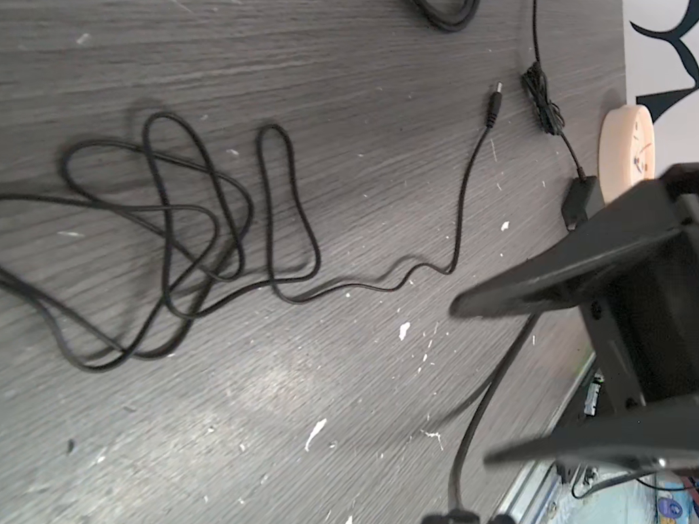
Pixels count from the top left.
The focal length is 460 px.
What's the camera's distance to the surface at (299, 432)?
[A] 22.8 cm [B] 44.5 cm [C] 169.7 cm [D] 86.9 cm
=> A
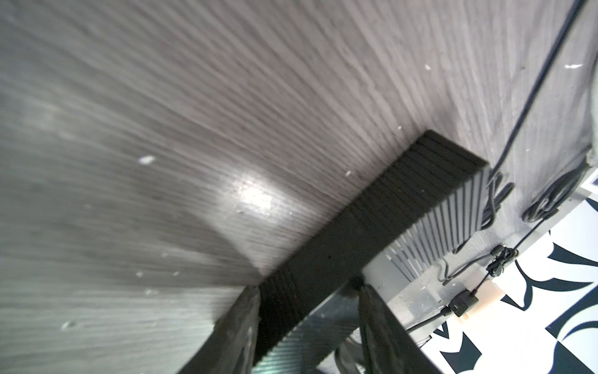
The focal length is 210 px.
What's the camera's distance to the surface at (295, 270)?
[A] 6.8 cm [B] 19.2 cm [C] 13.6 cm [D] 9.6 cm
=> D
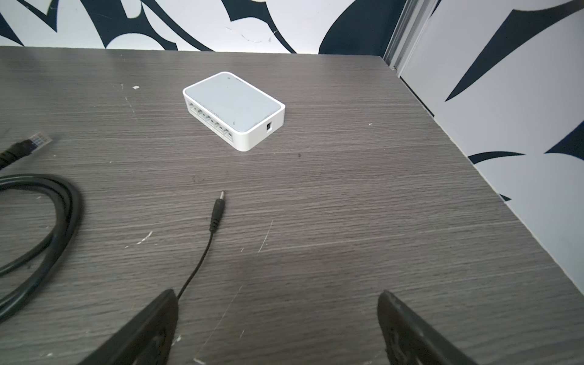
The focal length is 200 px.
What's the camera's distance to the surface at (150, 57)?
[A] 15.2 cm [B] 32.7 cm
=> B
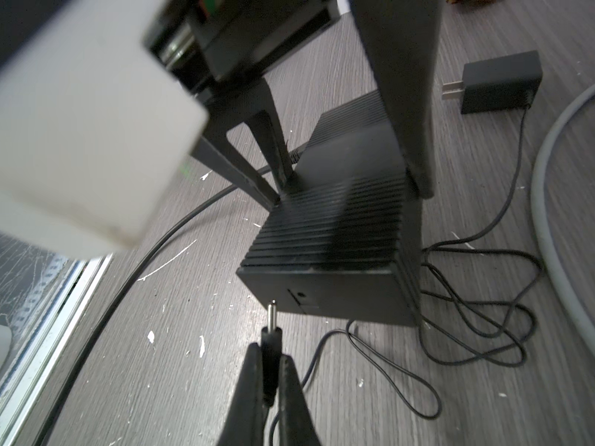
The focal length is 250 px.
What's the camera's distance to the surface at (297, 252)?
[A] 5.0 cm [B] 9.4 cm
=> B
